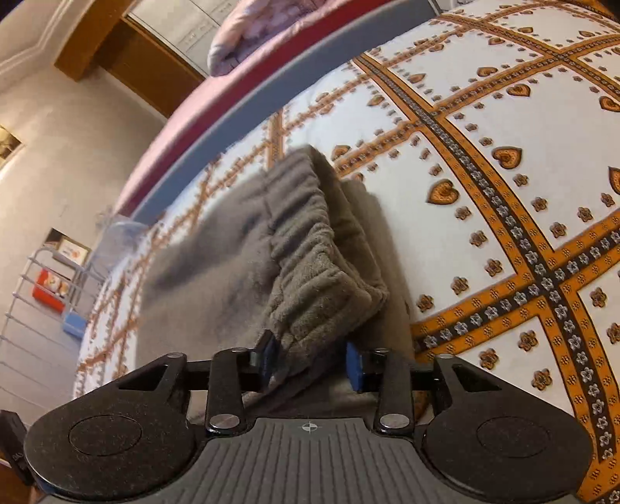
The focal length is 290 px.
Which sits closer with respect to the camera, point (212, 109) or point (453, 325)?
point (453, 325)

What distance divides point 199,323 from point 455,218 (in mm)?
206

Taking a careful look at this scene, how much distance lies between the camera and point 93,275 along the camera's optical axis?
937mm

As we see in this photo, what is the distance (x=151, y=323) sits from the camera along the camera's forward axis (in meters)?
0.260

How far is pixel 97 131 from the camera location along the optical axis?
262.4cm

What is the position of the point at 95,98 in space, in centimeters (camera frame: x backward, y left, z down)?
(-267.9, 302.6, -238.8)

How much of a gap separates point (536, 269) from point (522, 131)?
125 mm

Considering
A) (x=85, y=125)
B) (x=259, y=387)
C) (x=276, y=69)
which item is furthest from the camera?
(x=85, y=125)

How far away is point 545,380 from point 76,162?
3.711 metres

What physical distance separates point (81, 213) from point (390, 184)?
10.246 ft

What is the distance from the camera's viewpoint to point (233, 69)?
1.004 metres

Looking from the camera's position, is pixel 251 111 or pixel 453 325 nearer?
pixel 453 325

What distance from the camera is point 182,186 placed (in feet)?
3.959

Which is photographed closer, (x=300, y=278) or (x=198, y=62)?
(x=300, y=278)

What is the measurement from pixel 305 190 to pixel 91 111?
4.293 meters

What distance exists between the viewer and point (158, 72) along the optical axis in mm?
3022

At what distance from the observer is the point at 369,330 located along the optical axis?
0.449 ft

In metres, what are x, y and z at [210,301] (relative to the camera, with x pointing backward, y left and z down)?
(-0.209, 0.076, 0.025)

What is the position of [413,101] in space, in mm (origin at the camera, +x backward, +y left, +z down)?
(-272, -116, -188)

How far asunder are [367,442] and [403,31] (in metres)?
1.179

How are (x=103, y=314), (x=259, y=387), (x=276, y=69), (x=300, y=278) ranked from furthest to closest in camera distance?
(x=276, y=69)
(x=103, y=314)
(x=300, y=278)
(x=259, y=387)

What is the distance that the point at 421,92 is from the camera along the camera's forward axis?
270 millimetres

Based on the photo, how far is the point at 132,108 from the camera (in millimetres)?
3271
